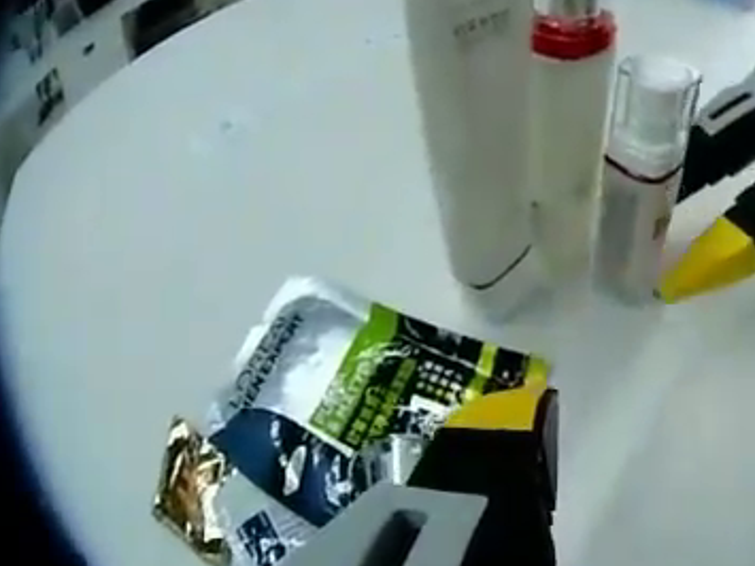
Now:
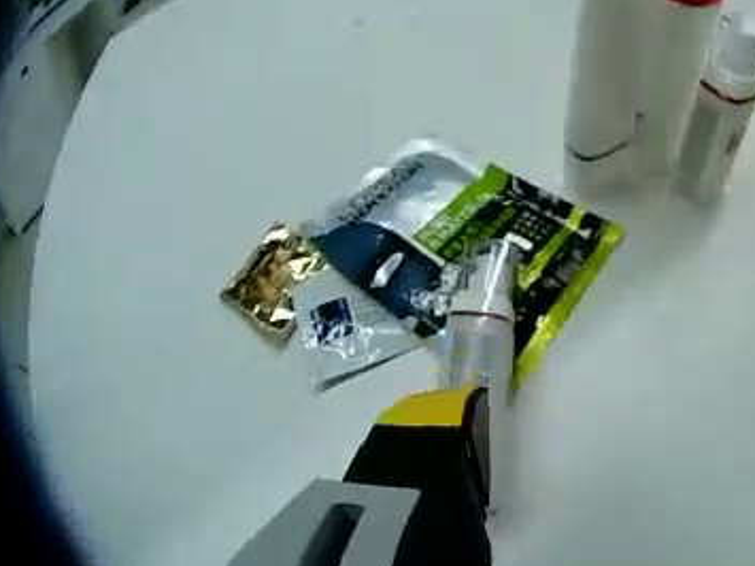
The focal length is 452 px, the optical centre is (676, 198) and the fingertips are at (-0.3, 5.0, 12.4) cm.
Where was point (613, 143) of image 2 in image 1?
[511, 258]
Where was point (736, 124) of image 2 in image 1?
[660, 207]
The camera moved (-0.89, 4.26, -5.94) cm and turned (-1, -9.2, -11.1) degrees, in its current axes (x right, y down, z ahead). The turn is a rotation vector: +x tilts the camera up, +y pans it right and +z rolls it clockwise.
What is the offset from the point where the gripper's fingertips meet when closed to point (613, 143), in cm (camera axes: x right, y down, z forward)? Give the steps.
In image 1: (511, 258)
Lens distortion: small
With the camera's turn undone = (511, 258) rotated by (1, 9.2, 11.1) degrees = (582, 223)
Parallax in y = 223 - 143 = 80 px
Pixels from centre = 223 - 198 = 25 px
Depth = (focal length * move down - pixels from centre * move ahead) / parallax = (452 * 4.26 - 25 * (-5.94)) / 80 = (1925.52 - (-148.5)) / 80 = 2074.02 / 80 = 25.9 cm
Right of the camera = (x - centre x) * depth / focal length = (613 - 676) * 25.9 / 452 = -3.6 cm
Down from the camera = (y - centre y) * depth / focal length = (143 - 198) * 25.9 / 452 = -3.2 cm
From the fingertips = (right, down, depth) - fingertips = (-3.6, -3.2, 25.9) - (-0.3, 5.0, 12.4) = (-3.3, -8.2, 13.5) cm
Between the fingers? no
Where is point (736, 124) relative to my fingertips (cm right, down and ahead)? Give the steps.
In image 1: (660, 207)
Lens distortion: small
With the camera's turn undone = (660, 207) rotated by (1, 9.2, 11.1) degrees = (732, 203)
Parallax in y = 203 - 124 = 79 px
Pixels from centre = 203 - 198 = 5 px
Depth = (focal length * move down - pixels from centre * move ahead) / parallax = (452 * 4.26 - 5 * (-5.94)) / 79 = (1925.52 - (-29.7)) / 79 = 1955.22 / 79 = 24.7 cm
Right of the camera = (x - centre x) * depth / focal length = (736 - 676) * 24.7 / 452 = 3.3 cm
Down from the camera = (y - centre y) * depth / focal length = (124 - 198) * 24.7 / 452 = -4.0 cm
From the fingertips = (right, down, depth) - fingertips = (3.3, -4.0, 24.7) - (-0.3, 5.0, 12.4) = (3.6, -9.0, 12.3) cm
Between the fingers? no
